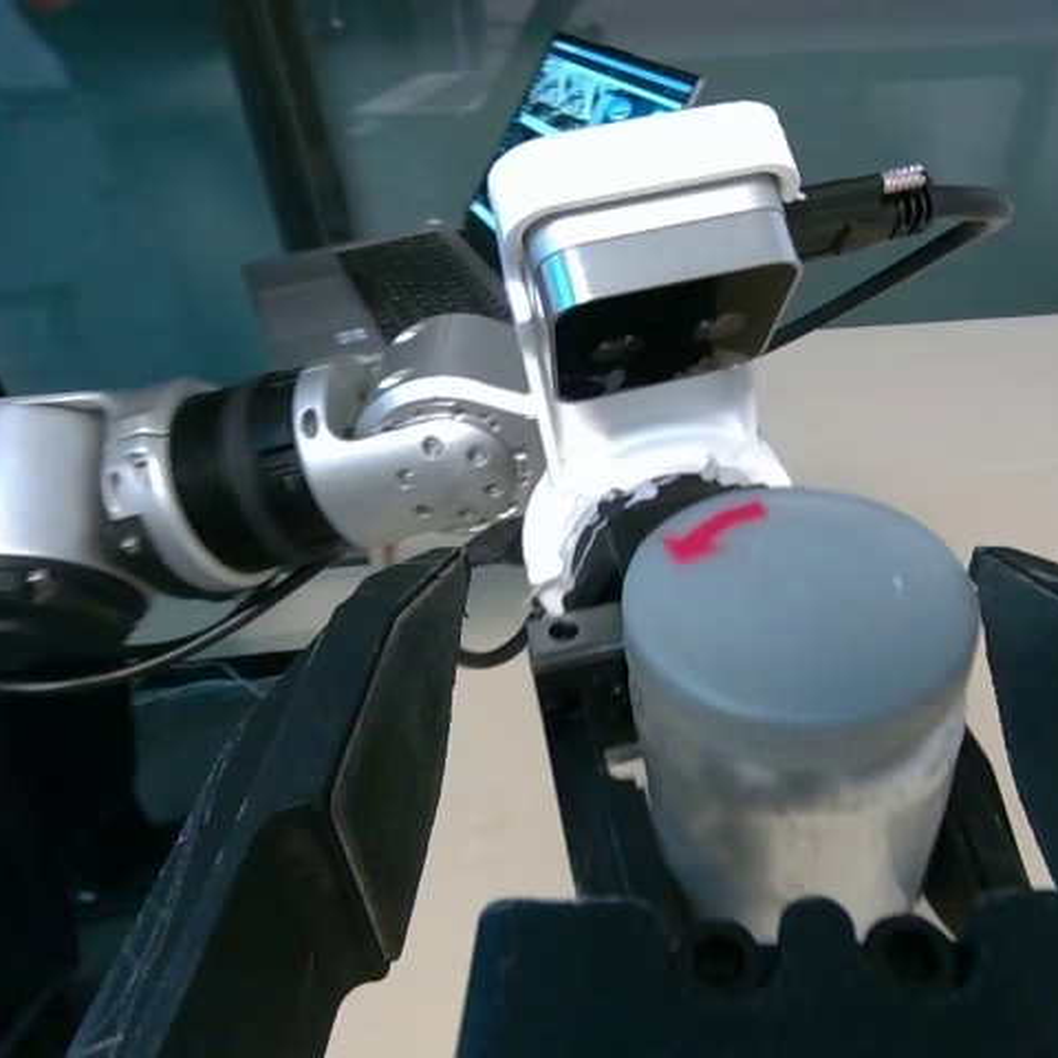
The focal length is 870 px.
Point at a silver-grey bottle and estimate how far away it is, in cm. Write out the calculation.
Pixel: (803, 816)
Edge pixels: (638, 728), (966, 694)
Size in the image = √((966 − 638)² + (728 − 694)²) = 330 px
Physical size ≈ 4.4 cm
Depth = focal length × physical size ÷ size in the image = 870 × 4.4 ÷ 330 = 11.6 cm
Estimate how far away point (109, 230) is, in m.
1.25
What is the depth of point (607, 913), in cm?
6.4
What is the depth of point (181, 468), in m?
0.26
